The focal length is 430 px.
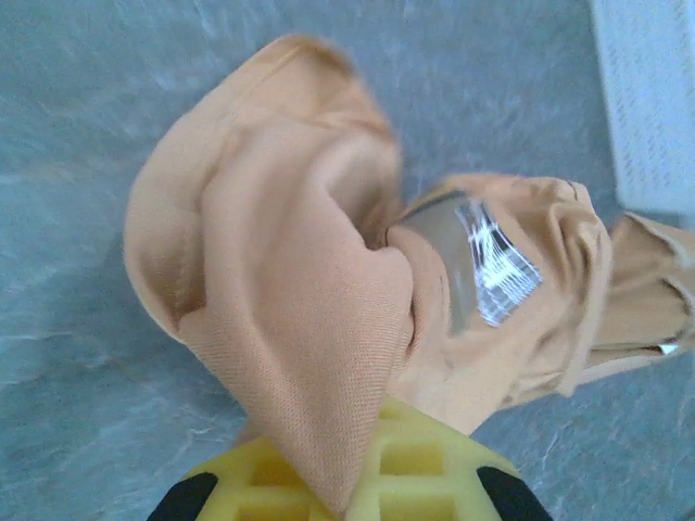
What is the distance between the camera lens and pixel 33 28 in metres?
0.22

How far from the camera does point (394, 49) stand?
342mm

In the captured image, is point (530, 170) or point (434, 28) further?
point (530, 170)

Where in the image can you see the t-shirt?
(315, 293)

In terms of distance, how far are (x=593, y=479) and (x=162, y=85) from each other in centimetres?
53.5

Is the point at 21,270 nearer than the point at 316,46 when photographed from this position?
Yes

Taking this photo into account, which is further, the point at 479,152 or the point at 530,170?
the point at 530,170

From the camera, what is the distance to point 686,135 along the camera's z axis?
1.925ft

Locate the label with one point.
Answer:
(494,266)

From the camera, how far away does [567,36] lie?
470 millimetres

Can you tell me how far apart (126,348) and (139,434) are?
0.05 meters

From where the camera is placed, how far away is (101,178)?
0.23m

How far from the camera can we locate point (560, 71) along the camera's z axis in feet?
1.51

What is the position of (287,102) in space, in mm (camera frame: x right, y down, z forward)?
(-36, -103, 276)

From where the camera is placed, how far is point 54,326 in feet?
0.71

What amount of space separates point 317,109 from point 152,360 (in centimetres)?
19.0

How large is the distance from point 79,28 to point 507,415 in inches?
16.66

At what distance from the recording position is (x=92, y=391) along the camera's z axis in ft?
0.73

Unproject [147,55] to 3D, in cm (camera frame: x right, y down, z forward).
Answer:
(-11.4, -12.0, 24.7)
